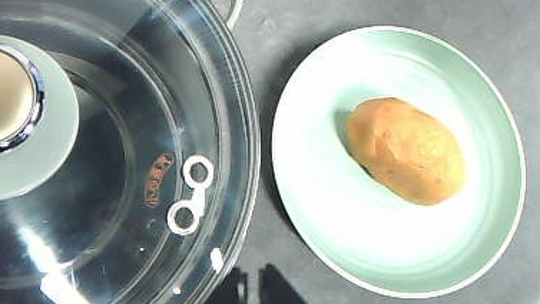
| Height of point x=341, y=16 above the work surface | 0 millimetres |
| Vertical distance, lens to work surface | 451 millimetres |
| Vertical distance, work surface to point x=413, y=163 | 54 millimetres |
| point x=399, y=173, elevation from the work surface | 40 millimetres |
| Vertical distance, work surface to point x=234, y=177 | 139 millimetres |
